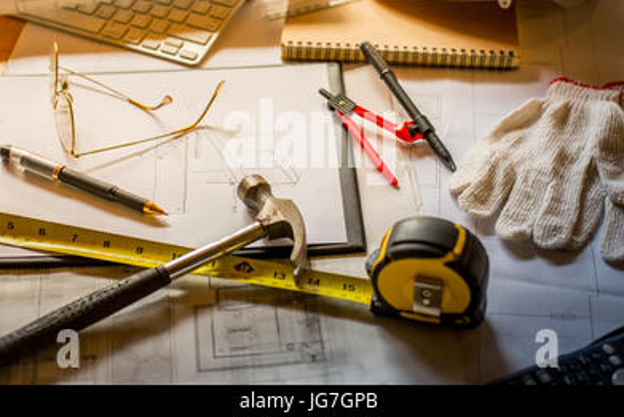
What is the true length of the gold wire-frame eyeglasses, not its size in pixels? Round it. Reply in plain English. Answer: 13 centimetres end to end.
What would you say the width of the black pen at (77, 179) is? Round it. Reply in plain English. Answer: I'd estimate 1 centimetre.
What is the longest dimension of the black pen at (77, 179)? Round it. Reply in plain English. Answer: Approximately 15 centimetres.
